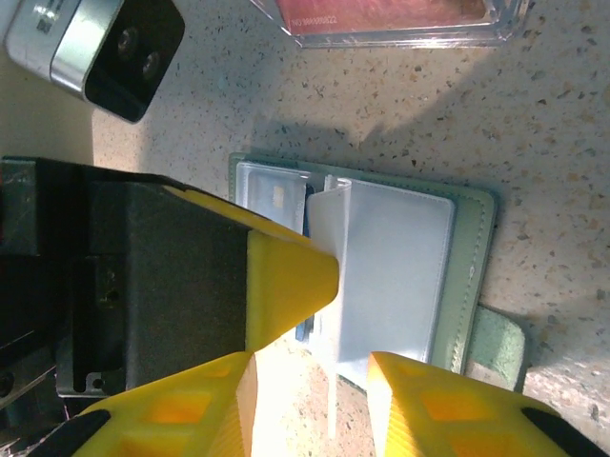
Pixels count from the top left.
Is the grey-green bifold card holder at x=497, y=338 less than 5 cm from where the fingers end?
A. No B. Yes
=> A
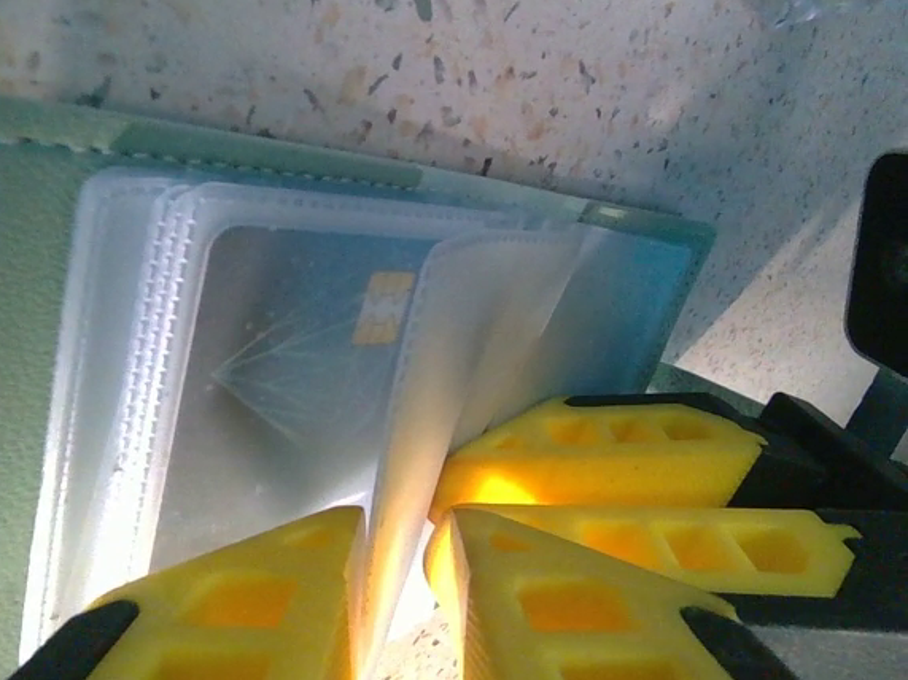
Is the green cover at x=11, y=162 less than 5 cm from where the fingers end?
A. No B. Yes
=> A
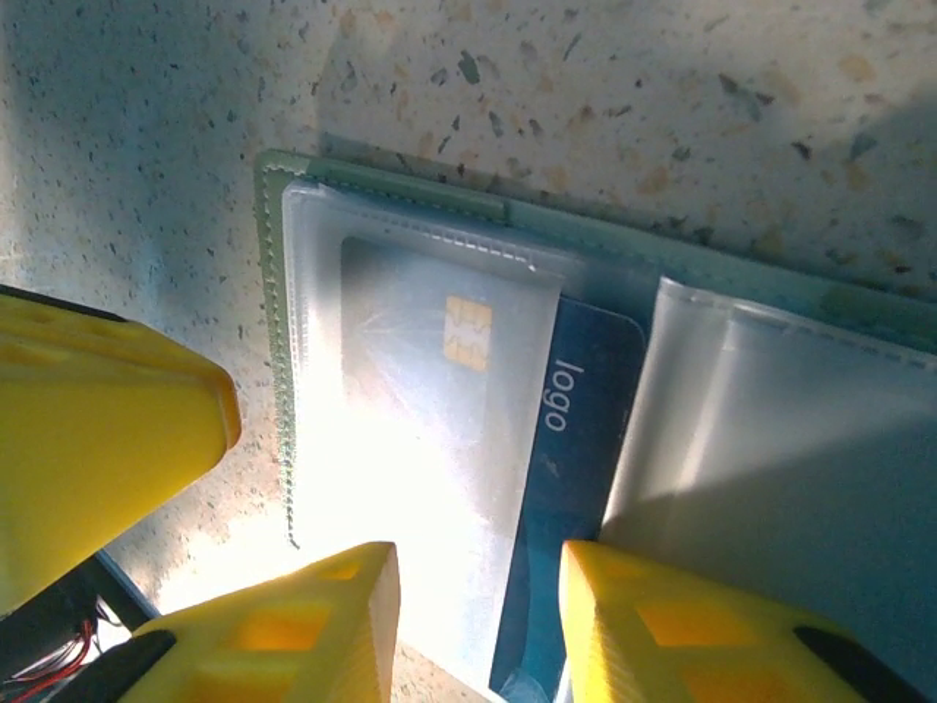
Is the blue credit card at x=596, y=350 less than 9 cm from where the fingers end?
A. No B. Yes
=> B
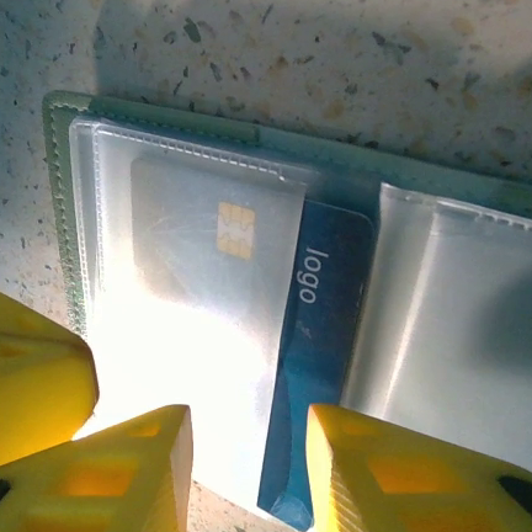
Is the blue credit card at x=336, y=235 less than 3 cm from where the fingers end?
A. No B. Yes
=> A
